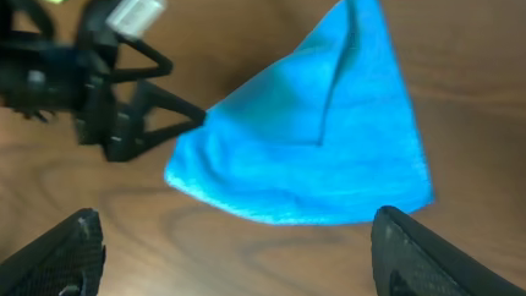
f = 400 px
* **the cloth located at column 301, row 155 left/right of gripper:** right
